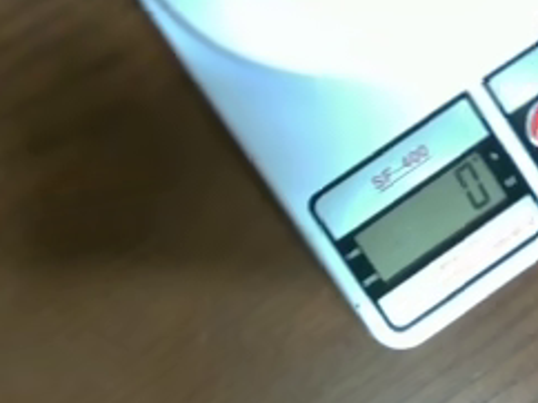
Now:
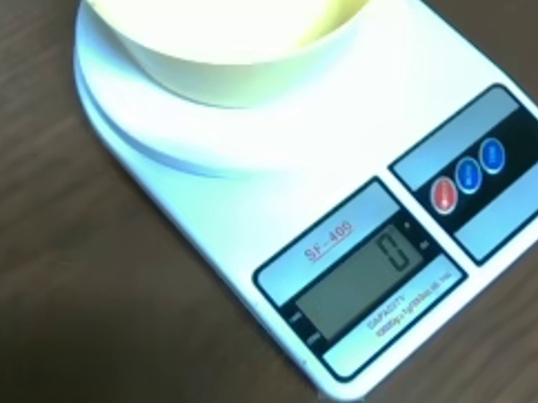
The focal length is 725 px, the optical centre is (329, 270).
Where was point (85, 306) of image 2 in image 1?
[122, 204]
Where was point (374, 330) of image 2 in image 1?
[439, 277]
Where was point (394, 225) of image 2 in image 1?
[479, 154]
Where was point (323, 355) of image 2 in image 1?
[379, 299]
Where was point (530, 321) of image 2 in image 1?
out of view
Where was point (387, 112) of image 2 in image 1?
[492, 6]
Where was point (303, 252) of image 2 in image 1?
[370, 178]
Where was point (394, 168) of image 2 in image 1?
[489, 82]
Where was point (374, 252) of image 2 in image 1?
[451, 185]
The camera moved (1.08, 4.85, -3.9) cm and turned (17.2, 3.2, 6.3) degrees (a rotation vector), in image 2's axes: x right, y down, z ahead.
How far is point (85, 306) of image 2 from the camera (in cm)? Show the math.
Same point in image 1: (122, 204)
Lens distortion: small
Corrected for the turn = (122, 204) rotated by (-17.2, -3.2, -6.3) degrees = (78, 451)
Shift in y = 451 − 306 = 145 px
Pixels from centre = 451 − 270 = 181 px
Depth = (focal length × move down − pixels from centre × move ahead) ÷ shift = (725 × 4.85 − 181 × (-3.9)) ÷ 145 = (3516.25 − (-705.9)) ÷ 145 = 4222.15 ÷ 145 = 29.1 cm
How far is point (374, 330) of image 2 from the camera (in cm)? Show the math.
Same point in image 1: (439, 277)
Lens distortion: small
Corrected for the turn = (439, 277) rotated by (-17.2, -3.2, -6.3) degrees = (414, 490)
Shift in y = 490 − 330 = 160 px
Pixels from centre = 490 − 270 = 220 px
Depth = (focal length × move down − pixels from centre × move ahead) ÷ shift = (725 × 4.85 − 220 × (-3.9)) ÷ 160 = (3516.25 − (-858)) ÷ 160 = 4374.25 ÷ 160 = 27.3 cm
